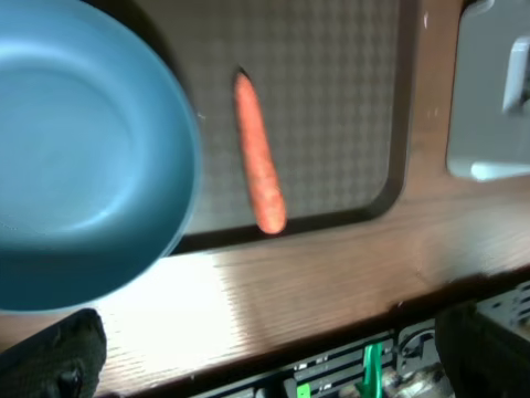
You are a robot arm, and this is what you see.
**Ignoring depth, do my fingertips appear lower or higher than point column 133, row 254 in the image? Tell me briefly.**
In the image, the fingertips appear lower than point column 133, row 254.

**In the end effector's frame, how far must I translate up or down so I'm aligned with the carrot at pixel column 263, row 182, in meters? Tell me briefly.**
It's 0.04 metres down.

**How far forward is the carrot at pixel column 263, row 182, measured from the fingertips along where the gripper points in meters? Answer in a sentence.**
In the gripper's forward direction, the gap from the tips to the carrot measures 0.20 metres.

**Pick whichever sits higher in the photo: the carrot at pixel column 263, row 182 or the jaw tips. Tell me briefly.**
In the photo, the carrot at pixel column 263, row 182 appears higher than the jaw tips.

